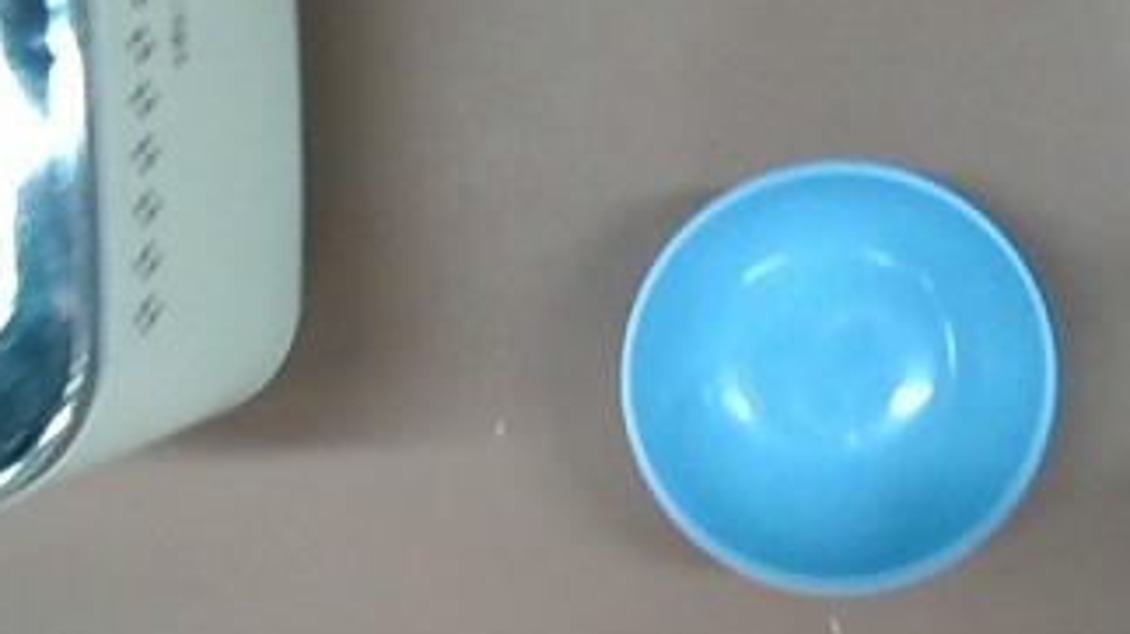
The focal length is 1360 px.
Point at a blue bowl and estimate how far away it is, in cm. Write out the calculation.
Position in the image: (837, 345)
Edge pixels: (685, 532), (992, 225)
Size in the image = √((992 − 685)² + (532 − 225)²) = 434 px
Actual size ≈ 13.8 cm
Distance = focal length × actual size ÷ size in the image = 1360 × 13.8 ÷ 434 = 43.2 cm
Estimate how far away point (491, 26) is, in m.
0.463
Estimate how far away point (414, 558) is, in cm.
49.1
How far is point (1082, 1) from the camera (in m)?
0.452
